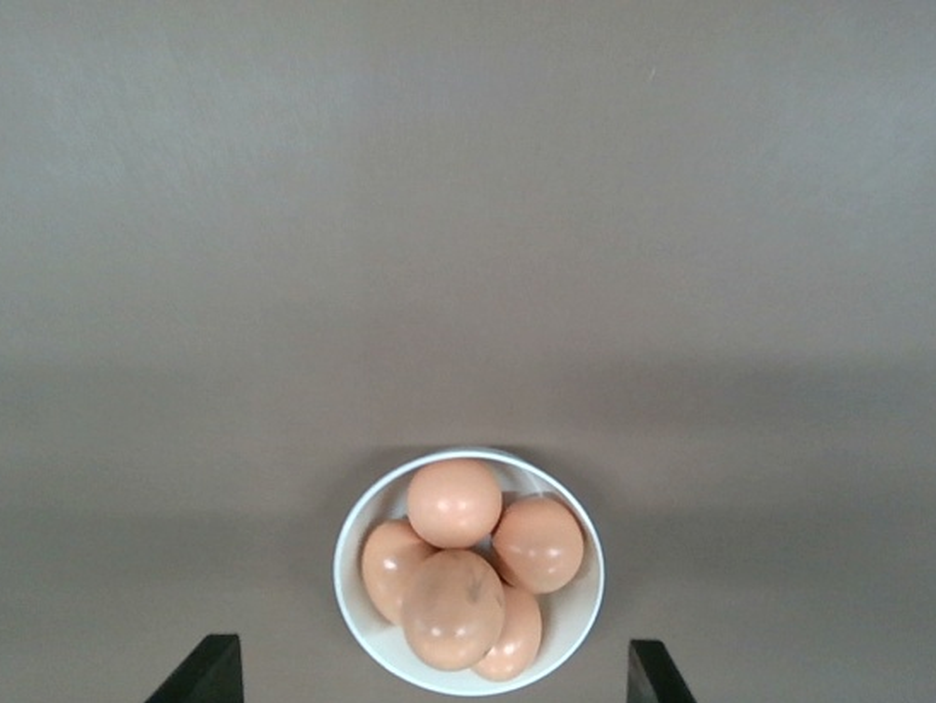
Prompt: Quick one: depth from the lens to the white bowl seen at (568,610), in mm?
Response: The white bowl seen at (568,610) sits about 305 mm away.

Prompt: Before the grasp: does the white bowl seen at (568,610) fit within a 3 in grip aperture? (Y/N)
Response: N

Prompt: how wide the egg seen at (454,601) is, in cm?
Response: I'd say 4.0 cm.

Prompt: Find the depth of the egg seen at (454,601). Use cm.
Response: Approximately 25.3 cm.

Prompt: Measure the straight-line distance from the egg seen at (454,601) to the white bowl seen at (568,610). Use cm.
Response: ~7.5 cm

